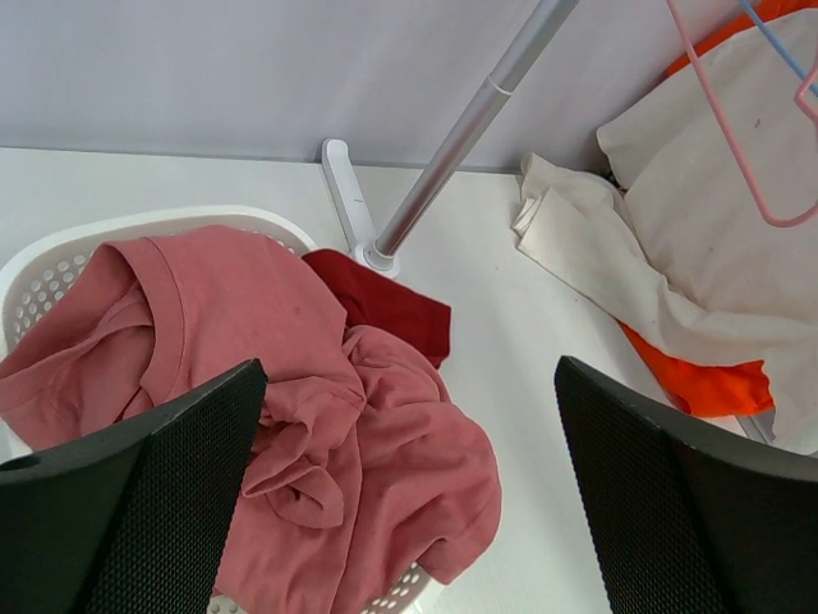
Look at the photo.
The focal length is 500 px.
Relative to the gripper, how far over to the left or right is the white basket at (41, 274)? left by 264 millimetres
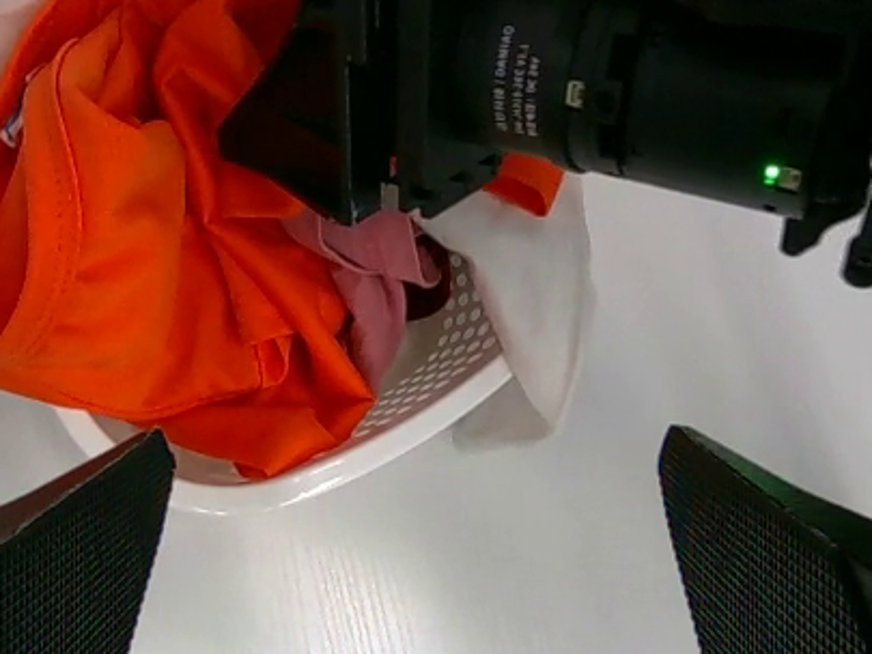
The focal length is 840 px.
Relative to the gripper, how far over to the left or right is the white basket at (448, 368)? right by 16 millimetres
